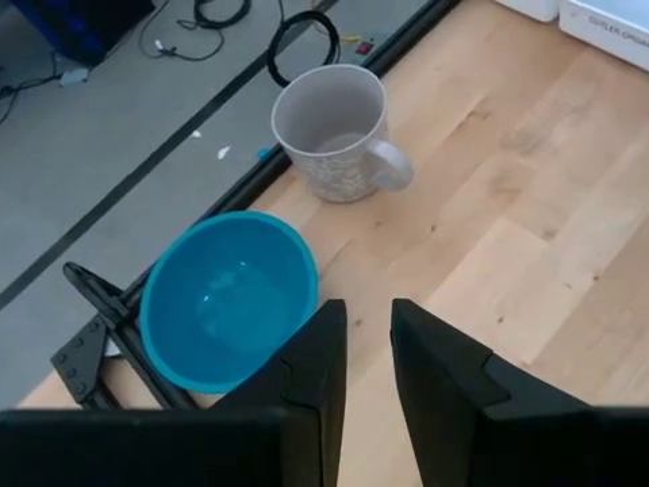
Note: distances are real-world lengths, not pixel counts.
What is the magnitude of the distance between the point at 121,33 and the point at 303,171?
2262mm

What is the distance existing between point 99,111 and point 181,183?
0.682 meters

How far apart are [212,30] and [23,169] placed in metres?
1.059

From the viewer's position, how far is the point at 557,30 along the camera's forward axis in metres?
0.471

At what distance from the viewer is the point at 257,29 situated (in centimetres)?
195.5

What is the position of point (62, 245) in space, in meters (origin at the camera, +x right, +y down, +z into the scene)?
(-1.012, 0.008, 1.688)

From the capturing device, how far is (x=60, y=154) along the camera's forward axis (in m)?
1.922

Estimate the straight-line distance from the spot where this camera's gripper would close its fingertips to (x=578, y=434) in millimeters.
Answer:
72

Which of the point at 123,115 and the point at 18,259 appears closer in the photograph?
the point at 18,259

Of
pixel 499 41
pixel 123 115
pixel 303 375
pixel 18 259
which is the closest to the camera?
pixel 303 375

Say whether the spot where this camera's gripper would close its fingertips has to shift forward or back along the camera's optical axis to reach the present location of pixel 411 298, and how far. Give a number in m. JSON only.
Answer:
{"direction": "forward", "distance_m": 0.275}

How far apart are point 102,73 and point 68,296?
1.146 metres

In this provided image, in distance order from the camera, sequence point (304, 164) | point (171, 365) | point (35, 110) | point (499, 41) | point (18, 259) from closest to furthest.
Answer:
point (171, 365) < point (304, 164) < point (499, 41) < point (18, 259) < point (35, 110)

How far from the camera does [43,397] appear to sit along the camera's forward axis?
0.423 meters

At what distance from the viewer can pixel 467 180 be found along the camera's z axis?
421 mm

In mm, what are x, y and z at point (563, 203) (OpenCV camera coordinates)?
(213, -36, 388)

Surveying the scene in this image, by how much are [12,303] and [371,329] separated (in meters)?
1.747

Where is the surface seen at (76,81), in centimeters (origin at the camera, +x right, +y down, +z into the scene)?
(-120.7, -78.6, 212.7)

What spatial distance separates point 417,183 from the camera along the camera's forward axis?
43.3 centimetres

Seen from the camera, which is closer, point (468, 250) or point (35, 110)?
point (468, 250)

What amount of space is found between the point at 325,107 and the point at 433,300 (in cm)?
20.9

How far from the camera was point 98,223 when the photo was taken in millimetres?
1691

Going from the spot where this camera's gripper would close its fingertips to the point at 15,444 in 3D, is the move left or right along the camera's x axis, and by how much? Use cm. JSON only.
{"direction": "left", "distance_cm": 3.6}

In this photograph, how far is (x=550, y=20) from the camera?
478 mm

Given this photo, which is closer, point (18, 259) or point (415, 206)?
point (415, 206)

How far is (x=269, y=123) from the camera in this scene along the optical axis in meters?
1.686

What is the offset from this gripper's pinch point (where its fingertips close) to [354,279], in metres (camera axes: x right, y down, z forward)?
(0.017, 0.013, 0.296)
